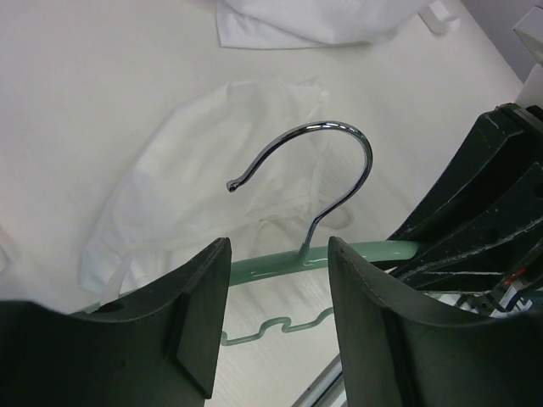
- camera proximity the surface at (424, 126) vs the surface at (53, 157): The surface at (53, 157)
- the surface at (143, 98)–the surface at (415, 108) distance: 0.353 metres
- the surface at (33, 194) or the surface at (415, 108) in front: The surface at (33, 194)
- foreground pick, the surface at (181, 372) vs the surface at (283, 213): The surface at (181, 372)
